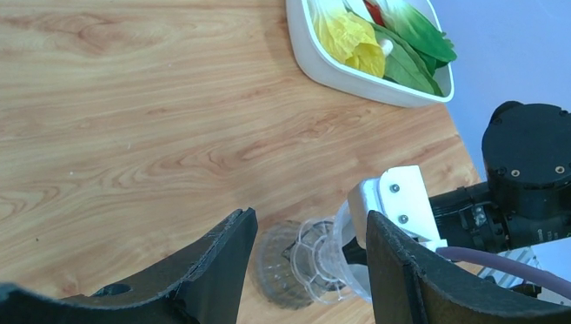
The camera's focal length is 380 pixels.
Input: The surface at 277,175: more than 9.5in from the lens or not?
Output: yes
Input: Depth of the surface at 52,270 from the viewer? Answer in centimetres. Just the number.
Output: 35.6
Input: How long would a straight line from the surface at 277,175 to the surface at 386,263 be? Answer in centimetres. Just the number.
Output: 42.4
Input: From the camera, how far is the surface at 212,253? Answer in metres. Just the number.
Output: 0.097
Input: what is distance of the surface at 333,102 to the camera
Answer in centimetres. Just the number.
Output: 63.7
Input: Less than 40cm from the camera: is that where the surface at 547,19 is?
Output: no
